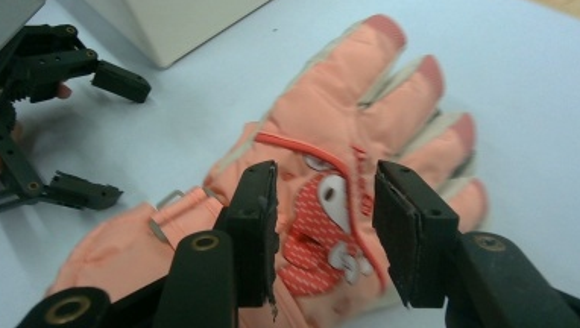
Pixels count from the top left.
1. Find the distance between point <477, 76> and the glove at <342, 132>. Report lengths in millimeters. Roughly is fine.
161 mm
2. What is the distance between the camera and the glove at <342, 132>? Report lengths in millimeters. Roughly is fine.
167 mm
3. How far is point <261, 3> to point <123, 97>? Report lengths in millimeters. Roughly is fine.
160 mm
